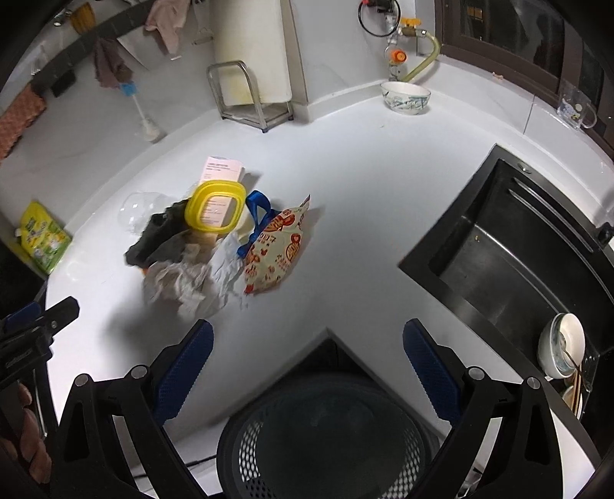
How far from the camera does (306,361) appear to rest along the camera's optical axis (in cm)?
19.7

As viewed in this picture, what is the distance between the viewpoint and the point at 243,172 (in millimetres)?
307

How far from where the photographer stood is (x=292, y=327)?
214 millimetres

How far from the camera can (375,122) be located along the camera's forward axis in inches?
16.11

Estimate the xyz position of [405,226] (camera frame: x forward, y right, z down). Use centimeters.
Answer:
(25.9, 11.4, -4.1)

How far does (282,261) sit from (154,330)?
0.175 m

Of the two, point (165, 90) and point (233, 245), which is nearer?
point (233, 245)

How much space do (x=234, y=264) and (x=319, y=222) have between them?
111mm

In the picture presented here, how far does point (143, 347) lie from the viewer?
216 mm

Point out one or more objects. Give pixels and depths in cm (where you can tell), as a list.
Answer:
- metal rack (246,96)
- patterned bowl (406,97): 37.0 cm
- black sink (510,250): 41.6 cm
- black mesh bin (326,434)

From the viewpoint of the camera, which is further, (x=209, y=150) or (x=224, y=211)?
(x=209, y=150)

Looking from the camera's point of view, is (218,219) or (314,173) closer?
(218,219)

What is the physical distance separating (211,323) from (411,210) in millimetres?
267

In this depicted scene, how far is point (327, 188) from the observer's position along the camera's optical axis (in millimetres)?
309

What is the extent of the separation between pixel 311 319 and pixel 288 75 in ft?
1.219

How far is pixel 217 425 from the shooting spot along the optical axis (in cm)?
16.9

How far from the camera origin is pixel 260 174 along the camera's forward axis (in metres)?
0.349

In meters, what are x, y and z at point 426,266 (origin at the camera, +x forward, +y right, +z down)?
(0.228, 0.126, 0.005)
